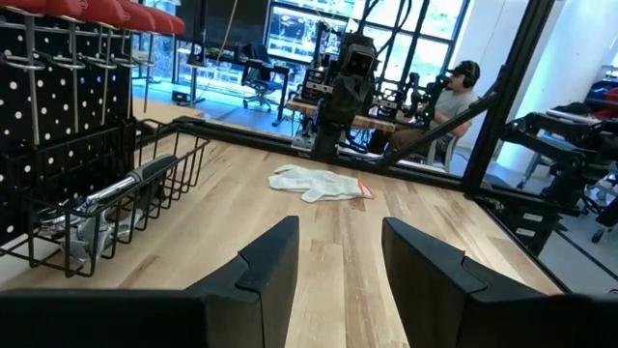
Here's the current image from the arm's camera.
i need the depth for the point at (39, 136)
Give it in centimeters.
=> 29.1 centimeters.
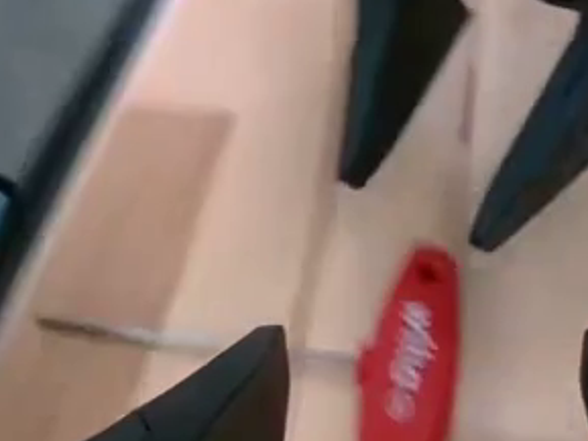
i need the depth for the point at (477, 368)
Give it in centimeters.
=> 17.7 centimeters.
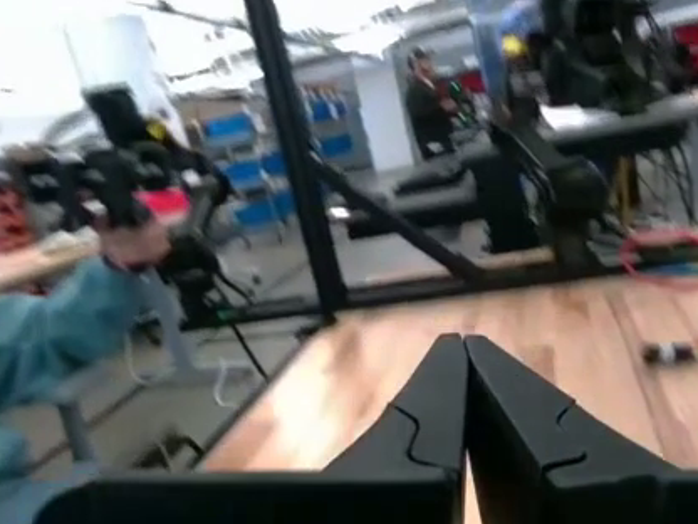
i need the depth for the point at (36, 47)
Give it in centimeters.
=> 282.7 centimeters.
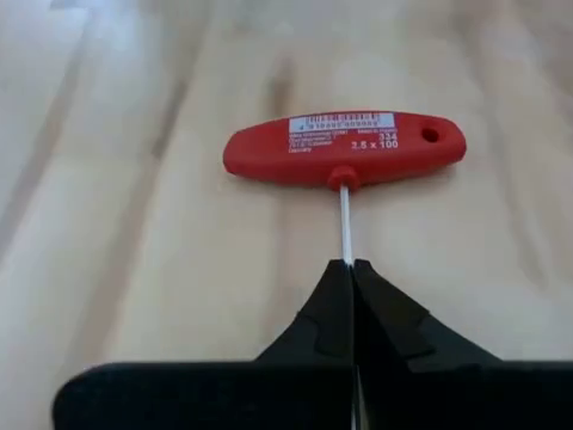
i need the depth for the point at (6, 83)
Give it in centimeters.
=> 14.4 centimeters.
